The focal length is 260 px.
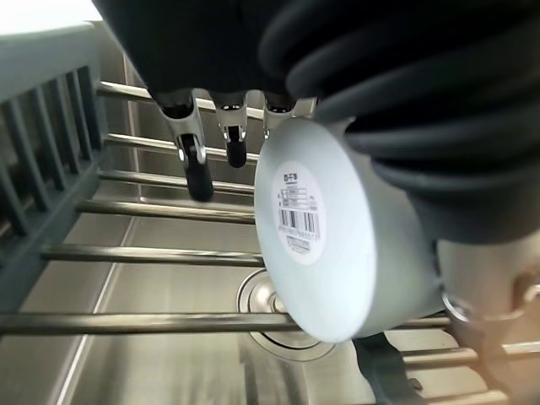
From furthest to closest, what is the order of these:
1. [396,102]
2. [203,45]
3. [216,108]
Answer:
1. [216,108]
2. [203,45]
3. [396,102]

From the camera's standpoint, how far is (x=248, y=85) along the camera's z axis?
8.7cm

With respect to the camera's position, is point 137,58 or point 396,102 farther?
point 137,58

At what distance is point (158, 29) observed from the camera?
0.063 m

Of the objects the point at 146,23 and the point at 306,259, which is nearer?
the point at 146,23

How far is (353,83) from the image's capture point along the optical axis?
0.168 feet

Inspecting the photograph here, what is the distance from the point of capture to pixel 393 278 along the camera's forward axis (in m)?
0.066

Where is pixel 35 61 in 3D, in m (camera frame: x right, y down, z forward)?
(-0.082, -0.054, 0.090)

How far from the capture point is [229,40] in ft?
0.215

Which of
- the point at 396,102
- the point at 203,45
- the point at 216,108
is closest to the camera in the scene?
the point at 396,102

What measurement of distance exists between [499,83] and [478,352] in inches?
4.52

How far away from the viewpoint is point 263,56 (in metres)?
0.063

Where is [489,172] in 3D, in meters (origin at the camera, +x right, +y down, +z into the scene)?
(0.038, -0.008, 0.046)

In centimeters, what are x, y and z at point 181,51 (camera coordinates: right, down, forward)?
(-2.5, -4.4, 7.0)

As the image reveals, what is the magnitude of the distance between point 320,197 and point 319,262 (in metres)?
0.021

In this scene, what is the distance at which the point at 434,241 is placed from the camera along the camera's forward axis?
0.064 metres

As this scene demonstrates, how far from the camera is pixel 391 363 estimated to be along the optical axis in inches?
3.22

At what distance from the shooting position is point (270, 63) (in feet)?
0.208

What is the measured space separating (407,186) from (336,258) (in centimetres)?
2.9

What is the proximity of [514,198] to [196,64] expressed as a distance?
3.24 inches

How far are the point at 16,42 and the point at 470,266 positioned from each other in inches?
5.50

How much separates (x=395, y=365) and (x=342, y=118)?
2.92 inches
